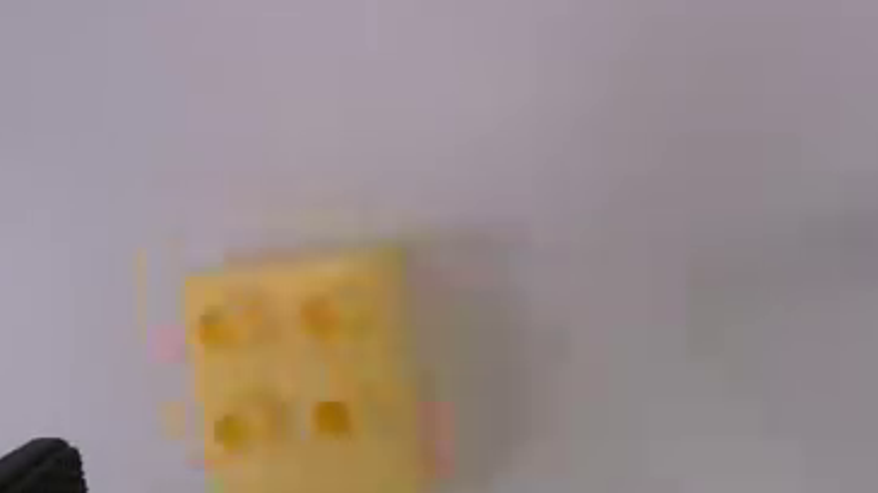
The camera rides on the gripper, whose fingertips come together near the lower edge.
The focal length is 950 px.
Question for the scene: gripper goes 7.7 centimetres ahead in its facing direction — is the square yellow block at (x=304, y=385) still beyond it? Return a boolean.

False

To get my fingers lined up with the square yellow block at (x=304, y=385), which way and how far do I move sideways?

Close to 3.5 centimetres left.

